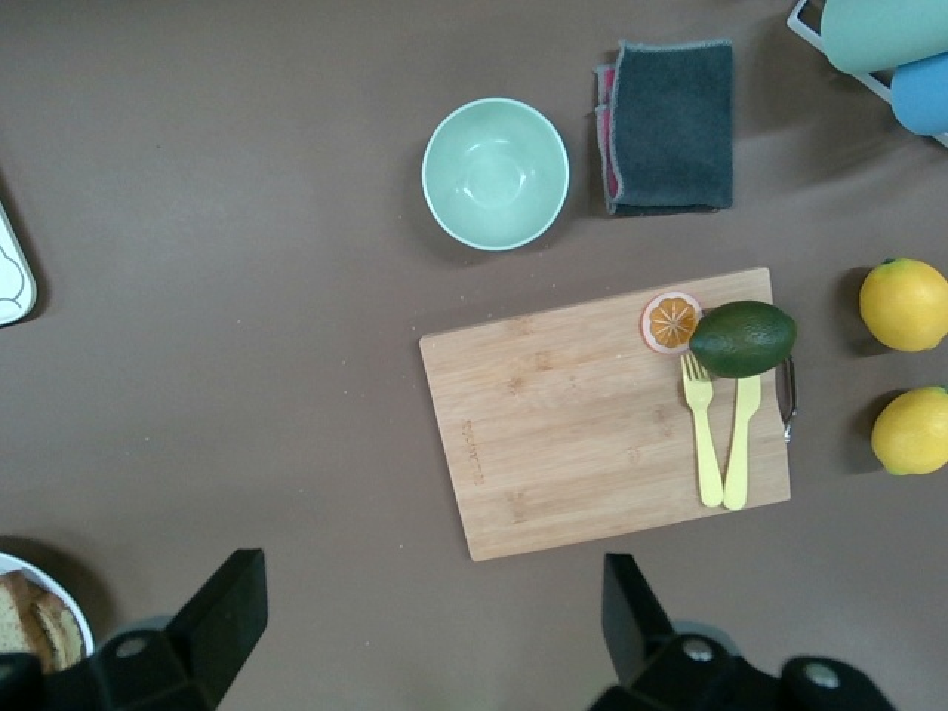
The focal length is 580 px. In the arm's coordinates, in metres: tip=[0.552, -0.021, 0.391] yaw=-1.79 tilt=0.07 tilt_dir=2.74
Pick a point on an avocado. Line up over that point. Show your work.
Avocado: pixel (744, 338)
Where the gripper would land: (467, 345)
Offset right in the image: about 0.233 m
Offset up in the image: about 0.013 m
Image right, in the arm's axes = (cos(yaw), sin(yaw)) = (cos(-1.79), sin(-1.79)) = (-0.217, -0.976)
Image up, in the arm's axes = (-sin(yaw), cos(yaw)) = (0.976, -0.217)
Move = offset right * image right + offset up * image up = 0.233 * (-0.217, -0.976) + 0.013 * (0.976, -0.217) = (-0.038, -0.230) m
Goal = tip + move = (0.552, -0.021) + (-0.038, -0.230) = (0.514, -0.251) m
Distance to move = sqrt((-0.038)^2 + (-0.230)^2) = 0.233 m
Lined up already (within 0.02 m)? 0.233 >= 0.02, so no
